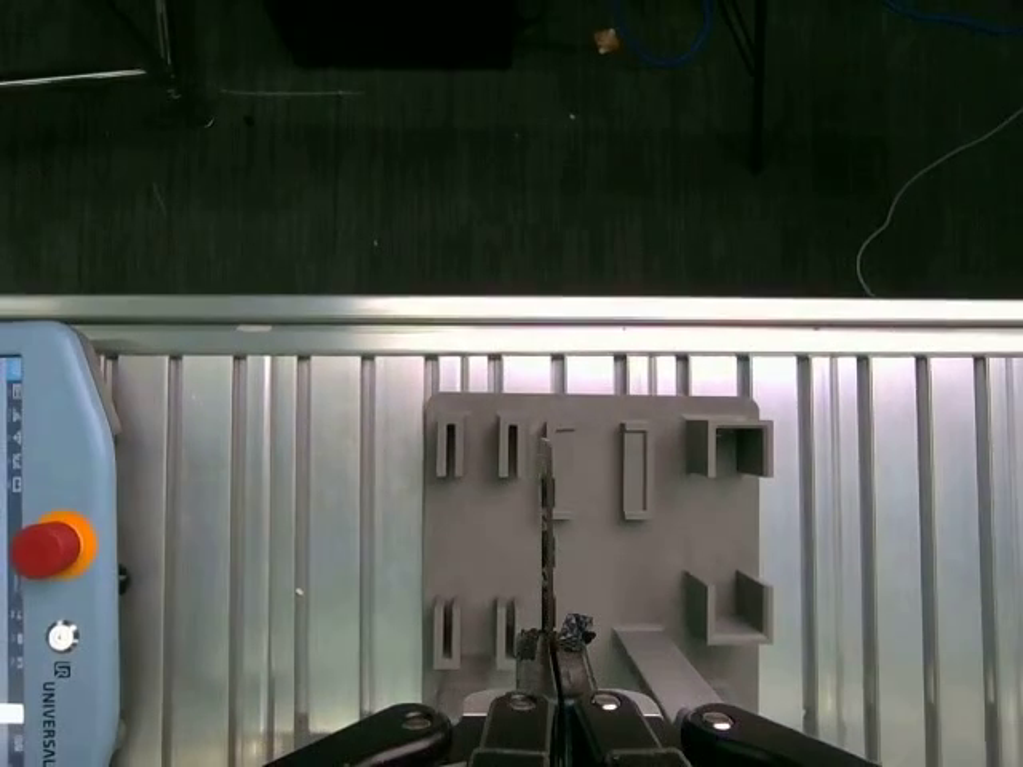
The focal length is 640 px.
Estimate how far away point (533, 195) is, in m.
1.214
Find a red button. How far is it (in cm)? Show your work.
Location: (43, 550)
Endpoints: (41, 523), (50, 577)
Size in the image = √((50 - 41)² + (577 - 523)²) = 55 px
Physical size ≈ 2.8 cm
Depth = focal length · physical size / size in the image = 640 · 2.8 / 55 = 32.6 cm
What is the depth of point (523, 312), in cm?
39.8
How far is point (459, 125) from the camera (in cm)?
121.4
